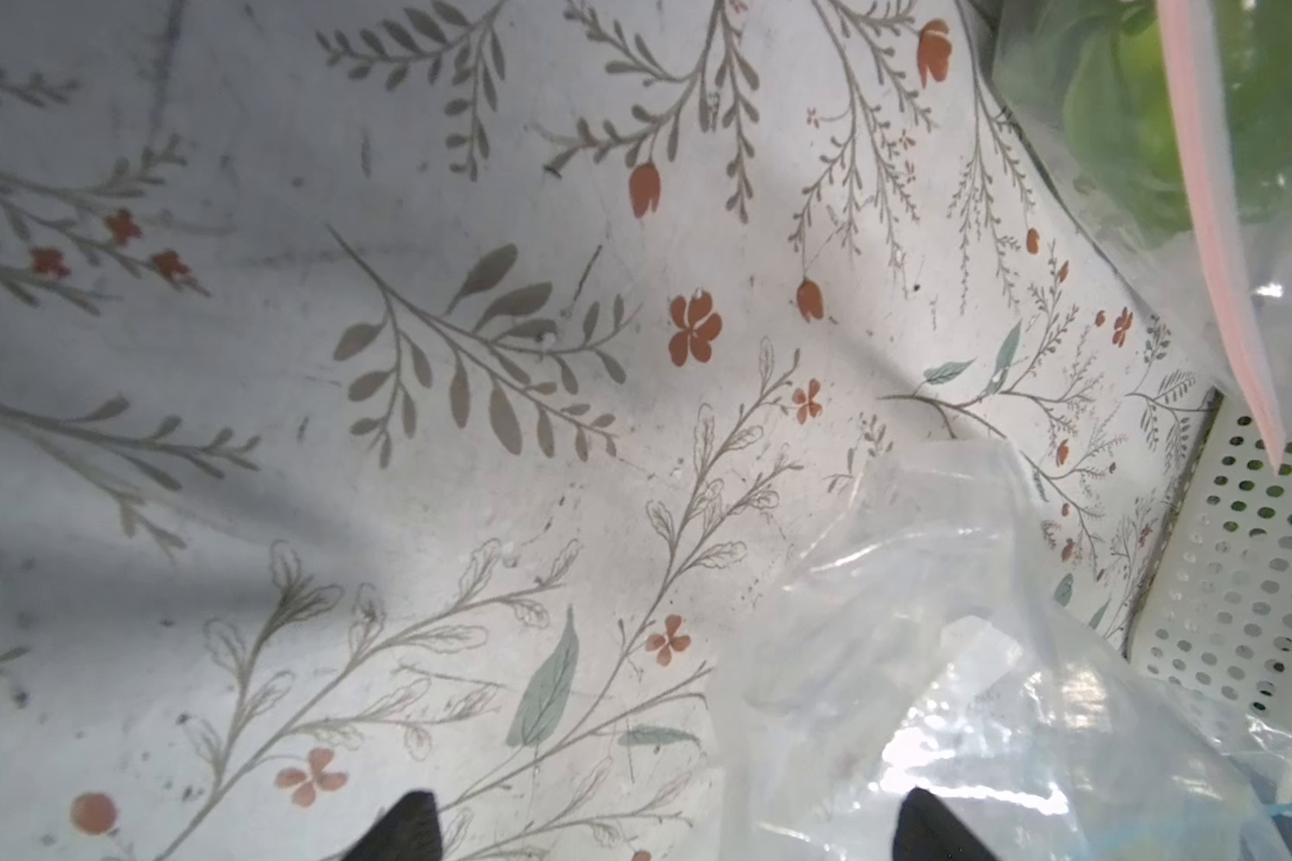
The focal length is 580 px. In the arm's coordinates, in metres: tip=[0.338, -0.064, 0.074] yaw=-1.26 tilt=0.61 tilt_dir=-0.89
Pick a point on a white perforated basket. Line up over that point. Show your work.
White perforated basket: at (1270, 584)
Spot straight below the gripper: (537, 660)
Offset right in the picture: about 0.378 m
Offset up in the picture: about -0.050 m (measured parallel to the ground, though from here the point appears above the landing spot)
Picture right, in the arm's axes = (cos(yaw), sin(yaw)) = (cos(-1.26), sin(-1.26)) = (0.306, -0.952)
Picture up, in the arm's axes = (-sin(yaw), cos(yaw)) = (0.952, 0.306)
Move = offset right * picture right + offset up * picture up = 0.378 * (0.306, -0.952) + (-0.050) * (0.952, 0.306) = (0.068, -0.375) m
New position = tip + move = (0.338, -0.064) + (0.068, -0.375) = (0.406, -0.439) m
Distance to move = sqrt(0.068^2 + (-0.375)^2) = 0.381 m
Already lined up (within 0.02 m)? 0.381 >= 0.02, so no
